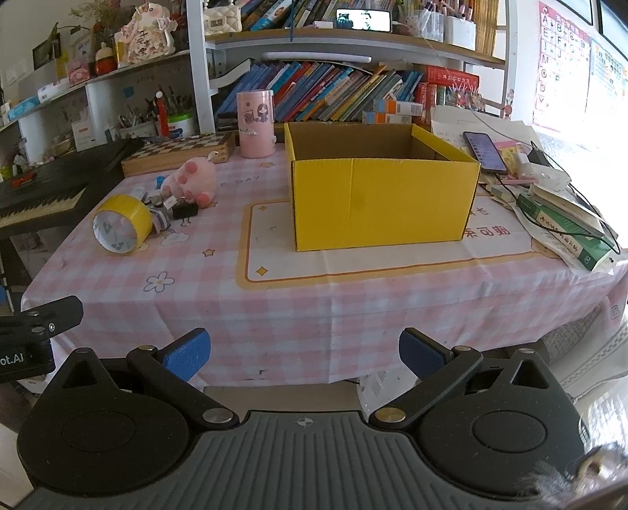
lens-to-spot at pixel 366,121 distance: 788 mm
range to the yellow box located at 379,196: 325 mm
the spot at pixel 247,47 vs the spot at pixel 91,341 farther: the spot at pixel 247,47
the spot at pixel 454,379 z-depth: 64 mm
